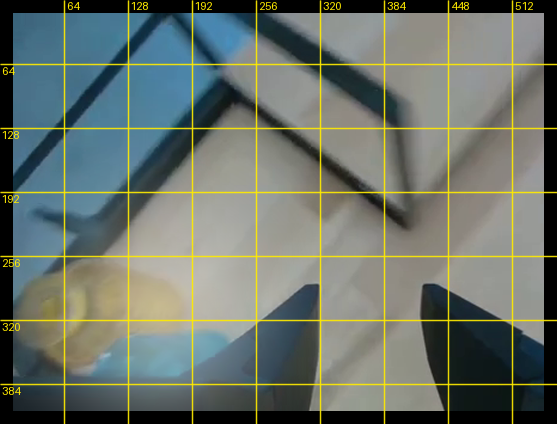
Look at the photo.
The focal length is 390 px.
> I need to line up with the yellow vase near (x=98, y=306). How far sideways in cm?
left 16.1 centimeters
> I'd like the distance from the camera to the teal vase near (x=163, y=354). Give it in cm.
about 23.4 centimeters
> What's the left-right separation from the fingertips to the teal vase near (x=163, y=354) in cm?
left 11.4 centimeters
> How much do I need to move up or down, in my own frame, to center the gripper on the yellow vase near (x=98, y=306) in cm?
down 7.3 centimeters
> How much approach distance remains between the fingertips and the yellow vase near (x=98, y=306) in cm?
about 11.8 centimeters
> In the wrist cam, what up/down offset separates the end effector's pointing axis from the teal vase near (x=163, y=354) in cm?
down 9.4 centimeters
